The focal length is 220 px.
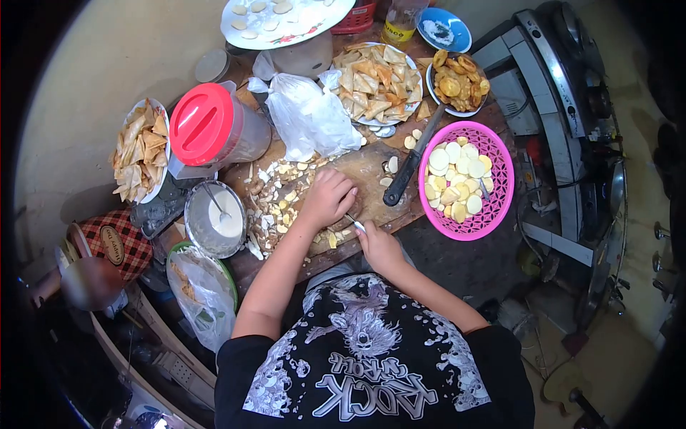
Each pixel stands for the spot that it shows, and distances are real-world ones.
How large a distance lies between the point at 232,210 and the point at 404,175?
1.390 ft

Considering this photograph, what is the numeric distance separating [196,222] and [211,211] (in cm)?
5.5

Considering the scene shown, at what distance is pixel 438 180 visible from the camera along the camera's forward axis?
0.49m

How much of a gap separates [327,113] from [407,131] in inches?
8.02

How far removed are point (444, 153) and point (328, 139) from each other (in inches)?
10.63

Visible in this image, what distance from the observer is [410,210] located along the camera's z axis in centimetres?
51.5

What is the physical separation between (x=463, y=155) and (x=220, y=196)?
61.2 cm

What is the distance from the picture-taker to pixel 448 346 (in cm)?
21.2

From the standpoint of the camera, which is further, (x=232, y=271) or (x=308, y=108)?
(x=232, y=271)

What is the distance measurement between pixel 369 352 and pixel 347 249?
315 mm

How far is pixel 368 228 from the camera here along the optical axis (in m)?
0.46

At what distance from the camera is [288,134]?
0.41 m

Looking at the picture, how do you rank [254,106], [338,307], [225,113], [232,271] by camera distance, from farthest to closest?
1. [232,271]
2. [254,106]
3. [338,307]
4. [225,113]

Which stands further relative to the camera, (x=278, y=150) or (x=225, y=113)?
(x=278, y=150)

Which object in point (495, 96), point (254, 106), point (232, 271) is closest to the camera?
point (254, 106)

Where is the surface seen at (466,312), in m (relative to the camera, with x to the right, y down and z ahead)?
(0.206, 0.175, 0.332)

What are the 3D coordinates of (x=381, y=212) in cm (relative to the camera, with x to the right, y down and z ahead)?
(6.8, -0.7, 50.4)

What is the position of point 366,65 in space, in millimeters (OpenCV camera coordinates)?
(27, -295, 361)

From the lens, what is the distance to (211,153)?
0.852ft

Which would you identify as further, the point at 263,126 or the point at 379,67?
the point at 263,126

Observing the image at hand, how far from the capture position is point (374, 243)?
437mm

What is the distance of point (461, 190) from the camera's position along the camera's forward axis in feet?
1.58

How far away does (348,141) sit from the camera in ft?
1.43
